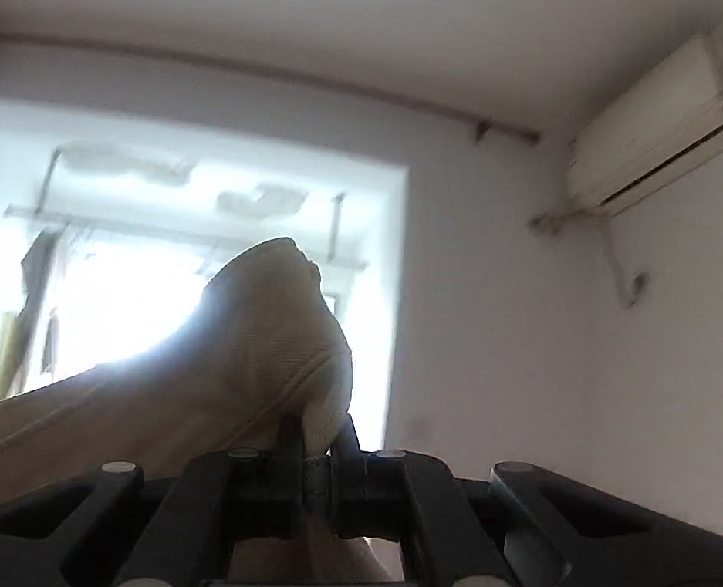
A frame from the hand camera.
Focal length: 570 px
Tell me by how much pixel column 31, row 261 is farther from the camera than pixel column 684, row 366. A rough figure will do. Answer: 1.0 metres
